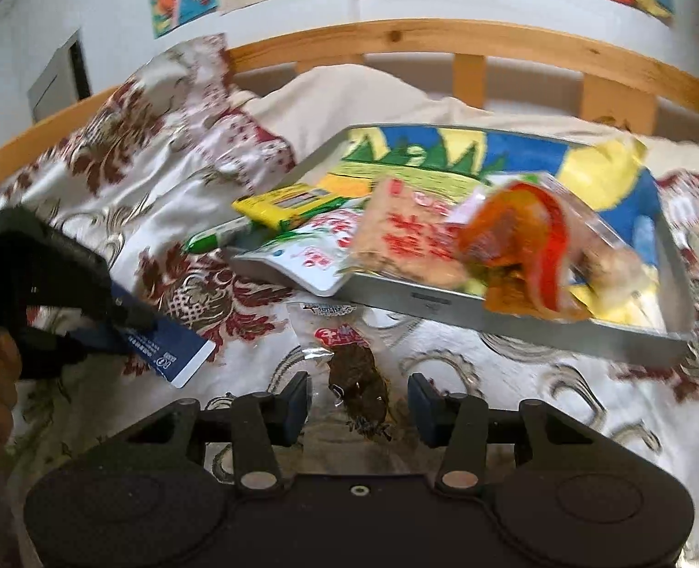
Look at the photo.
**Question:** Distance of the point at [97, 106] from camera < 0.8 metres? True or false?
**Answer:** True

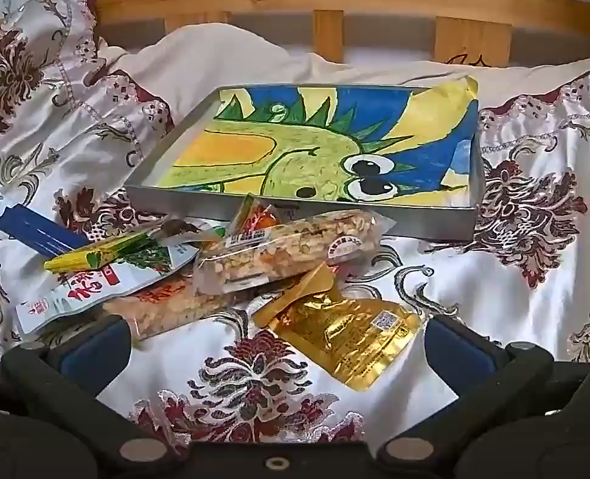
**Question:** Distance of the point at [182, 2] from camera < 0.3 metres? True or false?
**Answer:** False

